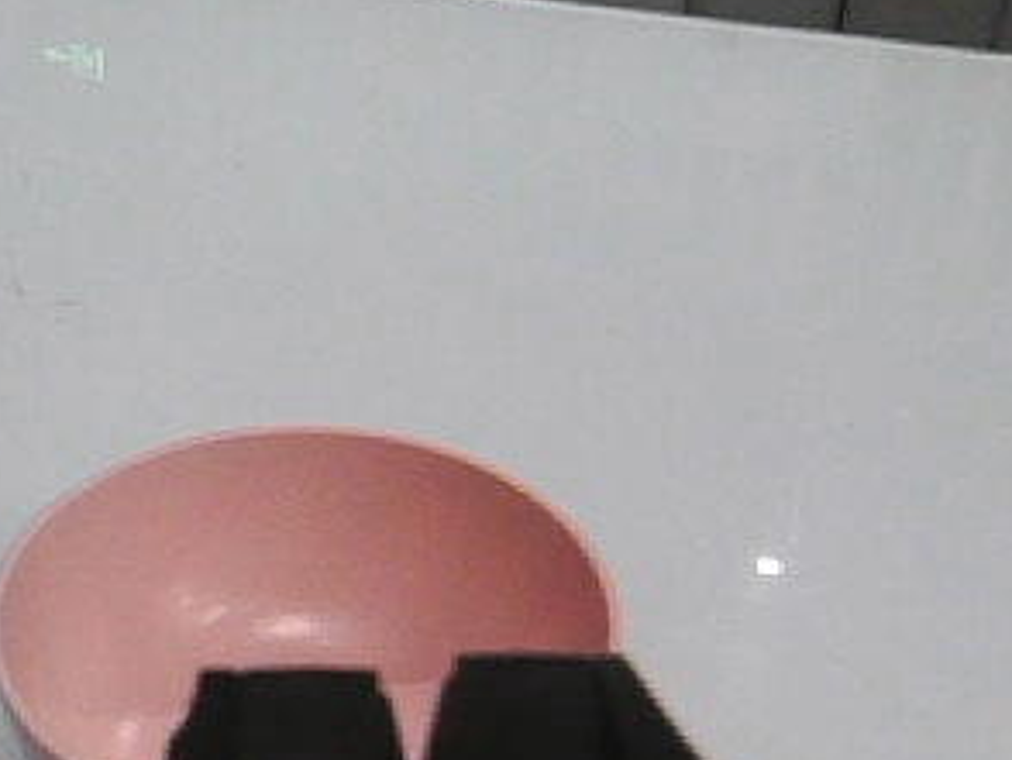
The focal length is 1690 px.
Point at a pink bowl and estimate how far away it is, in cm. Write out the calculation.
Position in the image: (242, 548)
Opposite edges: (3, 686), (575, 534)
Span in the image = sqrt((575 - 3)^2 + (686 - 534)^2) = 592 px
Actual span ≈ 13.0 cm
Depth = focal length * actual span / span in the image = 1690 * 13.0 / 592 = 37.1 cm
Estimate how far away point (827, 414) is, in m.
0.55
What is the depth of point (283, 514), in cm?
41.2
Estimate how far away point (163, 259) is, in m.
0.62
